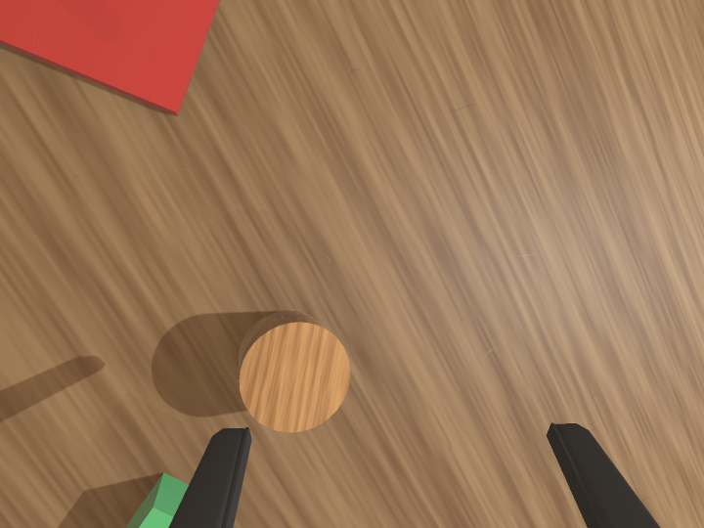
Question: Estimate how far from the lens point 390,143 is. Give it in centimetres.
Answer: Around 18.2 cm.

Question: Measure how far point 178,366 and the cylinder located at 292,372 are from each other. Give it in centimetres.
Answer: approx 4.9 cm

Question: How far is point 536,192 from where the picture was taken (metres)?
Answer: Close to 0.204 m.

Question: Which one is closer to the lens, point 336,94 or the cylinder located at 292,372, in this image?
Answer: Closer: the cylinder located at 292,372

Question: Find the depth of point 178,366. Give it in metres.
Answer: Estimated at 0.162 m.

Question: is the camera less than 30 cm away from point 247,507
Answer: Yes.

